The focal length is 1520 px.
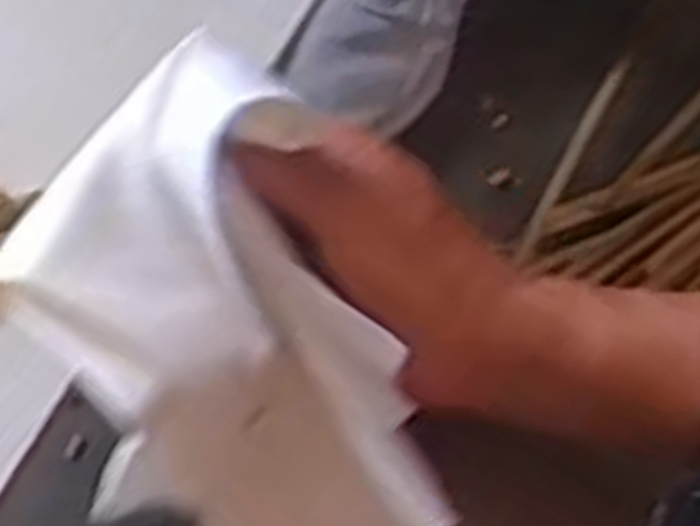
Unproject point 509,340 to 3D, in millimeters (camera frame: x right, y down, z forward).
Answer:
(47, 23, 452)

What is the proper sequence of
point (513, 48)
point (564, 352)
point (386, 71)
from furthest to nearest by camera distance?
point (513, 48), point (386, 71), point (564, 352)

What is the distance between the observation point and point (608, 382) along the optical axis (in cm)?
45.3

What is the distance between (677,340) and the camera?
1.490 ft

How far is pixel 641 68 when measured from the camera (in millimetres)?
1270

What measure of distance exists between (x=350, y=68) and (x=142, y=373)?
583 millimetres

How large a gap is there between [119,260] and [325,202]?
0.066 meters

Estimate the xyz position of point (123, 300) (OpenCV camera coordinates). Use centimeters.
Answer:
(-7.0, 1.2, 46.7)

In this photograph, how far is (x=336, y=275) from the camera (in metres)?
0.463

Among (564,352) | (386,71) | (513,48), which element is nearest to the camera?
(564,352)

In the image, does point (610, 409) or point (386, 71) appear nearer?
point (610, 409)

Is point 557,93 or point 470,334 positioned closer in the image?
point 470,334

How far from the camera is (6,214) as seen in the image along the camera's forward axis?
66.8 centimetres

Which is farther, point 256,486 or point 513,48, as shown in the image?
point 513,48

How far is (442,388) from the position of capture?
469 millimetres

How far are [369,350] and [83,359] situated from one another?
0.292 feet

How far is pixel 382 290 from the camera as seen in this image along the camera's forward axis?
460 millimetres

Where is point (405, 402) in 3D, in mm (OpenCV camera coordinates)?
(17, 43, 474)

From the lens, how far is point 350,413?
0.470 meters

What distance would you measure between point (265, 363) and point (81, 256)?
66mm

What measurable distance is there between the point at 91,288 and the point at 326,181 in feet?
0.263

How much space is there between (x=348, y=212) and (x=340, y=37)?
0.585 metres

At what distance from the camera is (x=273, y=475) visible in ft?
1.569
